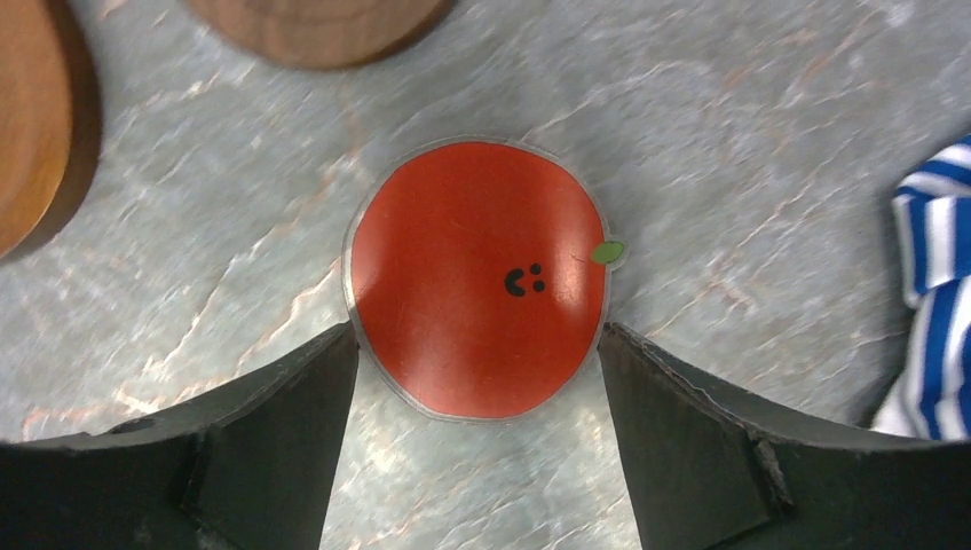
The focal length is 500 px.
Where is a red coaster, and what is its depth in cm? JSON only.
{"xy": [475, 276], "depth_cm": 14.3}
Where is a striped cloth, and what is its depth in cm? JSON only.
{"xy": [932, 288], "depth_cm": 13.6}
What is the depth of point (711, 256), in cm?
14.8
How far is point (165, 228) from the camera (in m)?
0.15
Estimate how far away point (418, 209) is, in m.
0.14
